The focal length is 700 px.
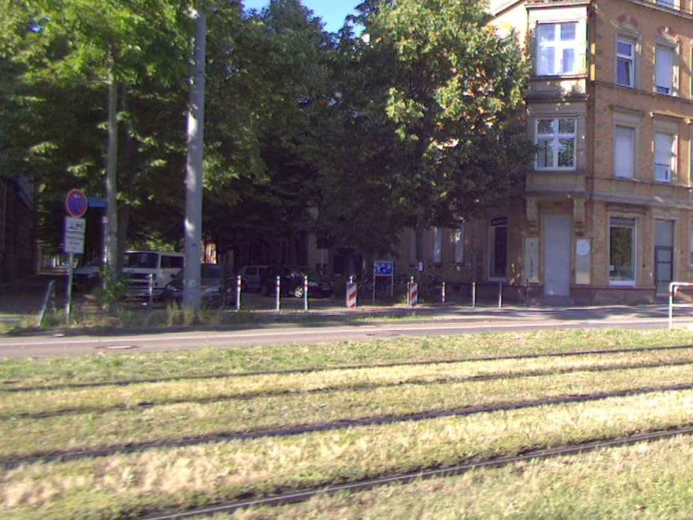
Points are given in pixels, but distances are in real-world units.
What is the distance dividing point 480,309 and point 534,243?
7400 mm

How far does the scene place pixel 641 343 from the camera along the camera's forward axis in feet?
38.2

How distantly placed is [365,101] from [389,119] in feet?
3.03

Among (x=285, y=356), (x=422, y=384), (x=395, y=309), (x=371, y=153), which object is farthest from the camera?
(x=371, y=153)

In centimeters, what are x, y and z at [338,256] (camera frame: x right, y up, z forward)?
(-43, 24, 5076)

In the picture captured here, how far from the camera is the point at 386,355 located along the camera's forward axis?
10.3 meters

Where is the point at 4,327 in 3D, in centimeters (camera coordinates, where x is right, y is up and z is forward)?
(-701, -136, 1652)

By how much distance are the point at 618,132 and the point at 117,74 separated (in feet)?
64.1

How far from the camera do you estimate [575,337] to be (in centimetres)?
1246

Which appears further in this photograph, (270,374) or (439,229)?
(439,229)

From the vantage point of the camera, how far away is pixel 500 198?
27.2 meters

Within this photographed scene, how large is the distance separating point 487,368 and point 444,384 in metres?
1.60

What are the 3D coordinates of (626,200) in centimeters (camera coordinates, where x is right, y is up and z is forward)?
(1173, 245, 2815)

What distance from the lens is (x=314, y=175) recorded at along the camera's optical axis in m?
39.5

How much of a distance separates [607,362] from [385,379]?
11.3 feet

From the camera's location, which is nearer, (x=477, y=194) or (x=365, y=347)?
(x=365, y=347)

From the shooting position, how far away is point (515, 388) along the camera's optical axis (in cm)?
726

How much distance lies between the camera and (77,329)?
665 inches

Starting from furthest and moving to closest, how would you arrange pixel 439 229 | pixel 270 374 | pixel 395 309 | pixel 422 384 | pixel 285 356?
pixel 439 229 → pixel 395 309 → pixel 285 356 → pixel 270 374 → pixel 422 384

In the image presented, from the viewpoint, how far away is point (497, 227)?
120ft

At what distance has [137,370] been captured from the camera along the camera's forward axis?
8.94 meters

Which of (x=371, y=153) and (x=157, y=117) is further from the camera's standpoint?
(x=371, y=153)

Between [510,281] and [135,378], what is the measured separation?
23061mm
